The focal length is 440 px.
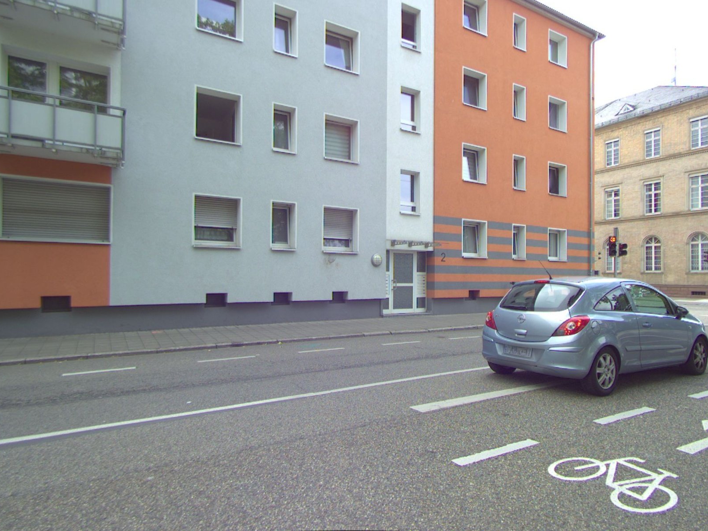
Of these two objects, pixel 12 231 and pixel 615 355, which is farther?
pixel 12 231

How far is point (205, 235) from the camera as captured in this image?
468 inches

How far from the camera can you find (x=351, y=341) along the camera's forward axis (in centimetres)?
968

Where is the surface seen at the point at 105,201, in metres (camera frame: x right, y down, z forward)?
(-6.04, -1.50, 10.58)

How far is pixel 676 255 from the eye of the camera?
31896 millimetres

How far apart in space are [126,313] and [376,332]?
6.21m

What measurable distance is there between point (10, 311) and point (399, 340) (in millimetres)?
8592

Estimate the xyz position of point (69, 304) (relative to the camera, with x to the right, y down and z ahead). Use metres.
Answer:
(-6.63, 0.88, 10.11)

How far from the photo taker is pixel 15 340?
894 centimetres

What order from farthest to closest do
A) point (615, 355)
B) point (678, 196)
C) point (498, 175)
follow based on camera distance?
point (678, 196), point (498, 175), point (615, 355)

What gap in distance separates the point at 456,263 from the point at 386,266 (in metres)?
2.88

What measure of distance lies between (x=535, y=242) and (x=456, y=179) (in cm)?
495

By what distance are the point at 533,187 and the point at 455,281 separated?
228 inches

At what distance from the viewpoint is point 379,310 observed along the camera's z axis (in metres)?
14.4

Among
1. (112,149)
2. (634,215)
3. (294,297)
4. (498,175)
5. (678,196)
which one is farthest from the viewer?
(634,215)

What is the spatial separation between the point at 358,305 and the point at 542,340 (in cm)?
911

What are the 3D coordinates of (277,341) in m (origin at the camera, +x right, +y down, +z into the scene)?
(-1.70, 1.63, 9.67)

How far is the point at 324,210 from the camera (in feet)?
44.8

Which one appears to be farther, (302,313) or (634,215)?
(634,215)

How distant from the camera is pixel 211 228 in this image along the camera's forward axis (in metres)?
12.0

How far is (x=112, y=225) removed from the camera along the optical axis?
10.4 meters

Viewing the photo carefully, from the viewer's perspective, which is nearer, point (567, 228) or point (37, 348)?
point (37, 348)

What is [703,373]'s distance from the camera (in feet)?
21.3
